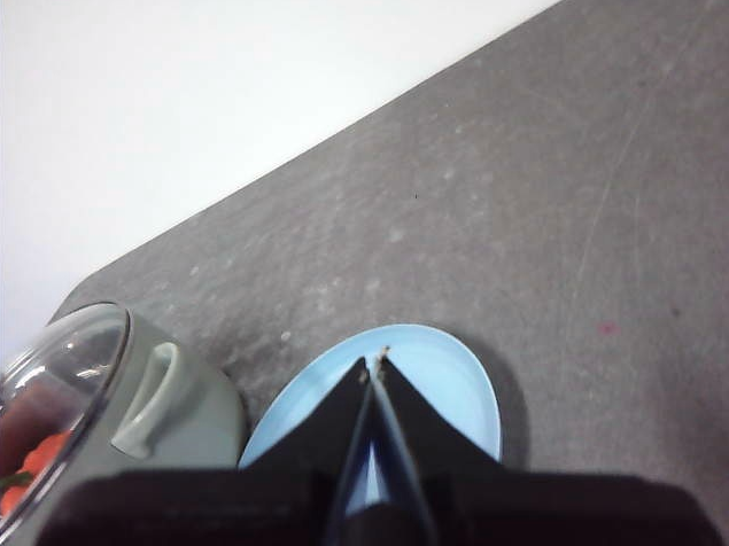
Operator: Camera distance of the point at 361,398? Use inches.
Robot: 4.0 in, roughly.
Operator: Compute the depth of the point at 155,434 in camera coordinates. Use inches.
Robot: The camera is 12.7 in from the point at 155,434.
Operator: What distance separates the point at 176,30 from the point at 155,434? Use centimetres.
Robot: About 61.1 cm apart.
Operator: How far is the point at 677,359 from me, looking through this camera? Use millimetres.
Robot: Around 275 mm.
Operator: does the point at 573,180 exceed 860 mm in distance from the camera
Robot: no
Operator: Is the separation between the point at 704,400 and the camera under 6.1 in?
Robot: no
